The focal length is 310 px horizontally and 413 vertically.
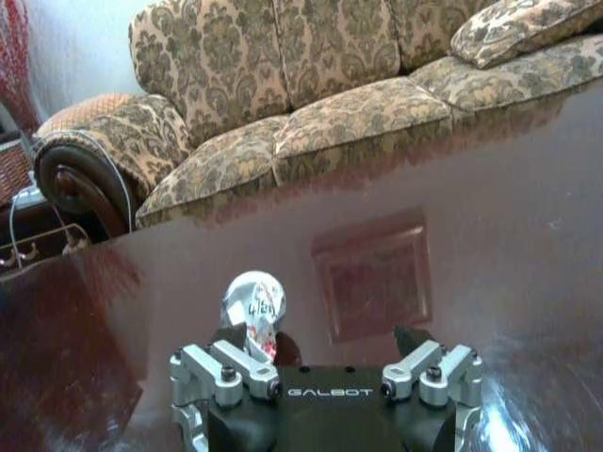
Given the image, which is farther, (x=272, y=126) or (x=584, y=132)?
(x=272, y=126)

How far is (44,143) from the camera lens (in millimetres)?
1064

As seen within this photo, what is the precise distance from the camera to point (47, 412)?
313mm

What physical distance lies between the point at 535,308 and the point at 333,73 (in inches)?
52.10

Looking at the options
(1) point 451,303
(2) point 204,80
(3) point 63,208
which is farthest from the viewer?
(2) point 204,80

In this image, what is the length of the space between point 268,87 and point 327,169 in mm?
671

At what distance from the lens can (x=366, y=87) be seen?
1.300m

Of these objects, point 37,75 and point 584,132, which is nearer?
point 584,132

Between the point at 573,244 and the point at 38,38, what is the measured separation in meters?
2.526

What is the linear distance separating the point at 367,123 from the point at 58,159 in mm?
1080

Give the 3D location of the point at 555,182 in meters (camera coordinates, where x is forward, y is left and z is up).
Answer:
(0.355, -0.296, 0.044)

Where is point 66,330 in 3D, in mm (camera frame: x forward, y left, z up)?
(435, 340, -105)

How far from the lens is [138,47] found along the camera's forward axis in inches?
59.21

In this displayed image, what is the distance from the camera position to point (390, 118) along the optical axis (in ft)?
3.072

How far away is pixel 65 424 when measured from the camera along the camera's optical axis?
0.960 feet

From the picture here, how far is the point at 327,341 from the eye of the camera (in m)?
0.277

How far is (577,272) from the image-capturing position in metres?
0.250
